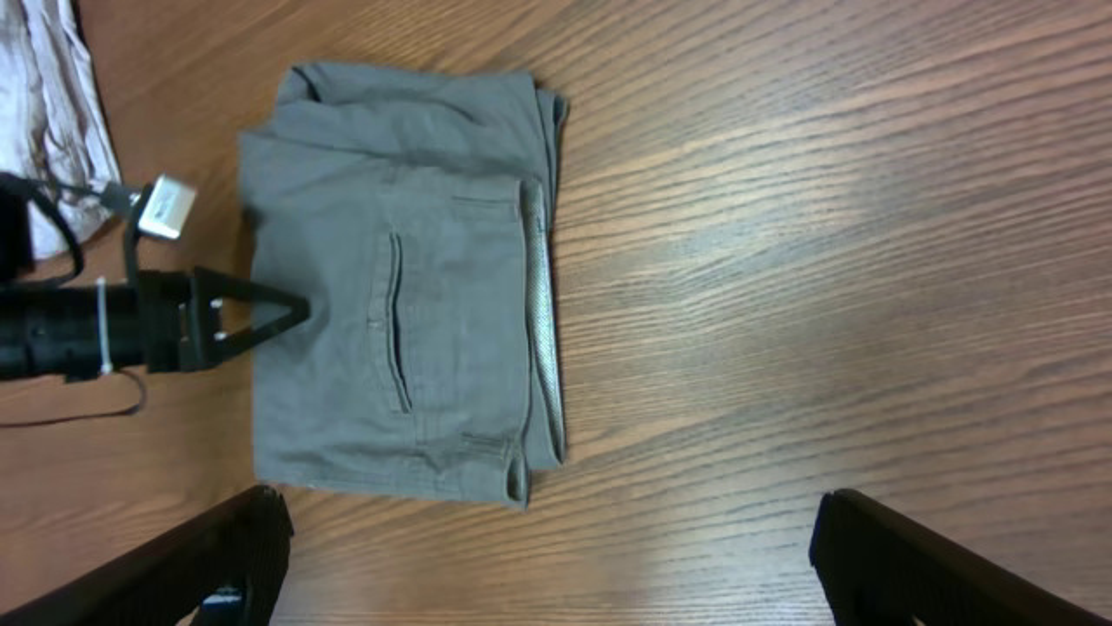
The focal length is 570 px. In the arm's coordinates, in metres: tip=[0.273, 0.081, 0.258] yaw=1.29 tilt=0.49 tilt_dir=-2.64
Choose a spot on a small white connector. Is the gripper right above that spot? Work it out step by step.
Small white connector: at (165, 206)
Spot straight below the gripper: (707, 331)
Error right in the image ≈ -0.336 m
Error up in the image ≈ 0.077 m
Image right, in the arm's axes = (cos(yaw), sin(yaw)) = (cos(1.29), sin(1.29)) = (0.277, 0.961)
Image up, in the arm's axes = (-sin(yaw), cos(yaw)) = (-0.961, 0.277)
Move = error right × image right + error up × image up = -0.336 × (0.277, 0.961) + 0.077 × (-0.961, 0.277) = (-0.167, -0.302) m
New position = tip + move = (0.273, 0.081) + (-0.167, -0.302) = (0.106, -0.221) m
Distance to move = √((-0.167)² + (-0.302)²) = 0.345 m
Lined up (within 0.02 m)? 0.345 ≥ 0.02, so no
